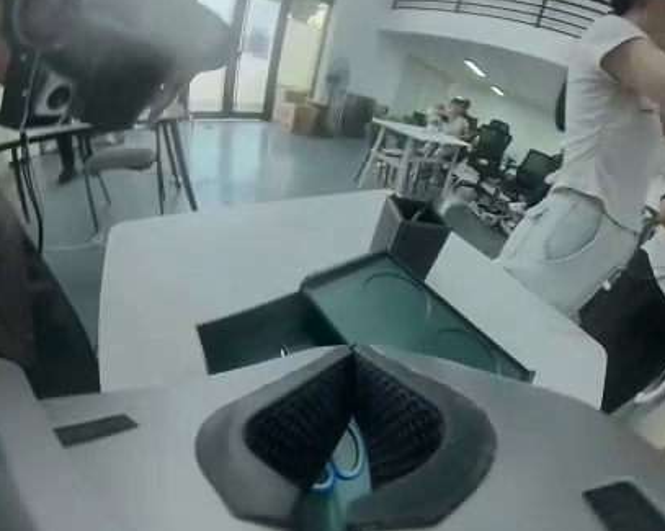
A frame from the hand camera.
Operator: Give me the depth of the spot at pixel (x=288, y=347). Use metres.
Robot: 0.289 m
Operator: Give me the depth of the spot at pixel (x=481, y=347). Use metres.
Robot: 0.252 m
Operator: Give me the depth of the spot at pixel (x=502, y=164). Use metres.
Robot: 2.951 m
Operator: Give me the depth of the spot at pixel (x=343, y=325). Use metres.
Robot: 0.253 m
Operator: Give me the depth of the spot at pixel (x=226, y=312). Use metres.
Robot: 0.309 m
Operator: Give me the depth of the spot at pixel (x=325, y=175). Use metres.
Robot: 2.781 m
